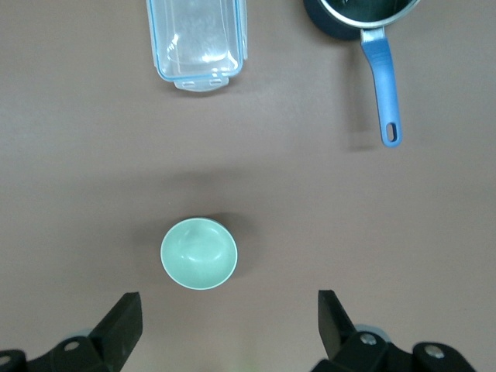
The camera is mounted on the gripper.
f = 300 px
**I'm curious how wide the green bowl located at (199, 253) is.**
About 13.7 centimeters

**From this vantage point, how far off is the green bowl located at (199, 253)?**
About 57.6 centimeters

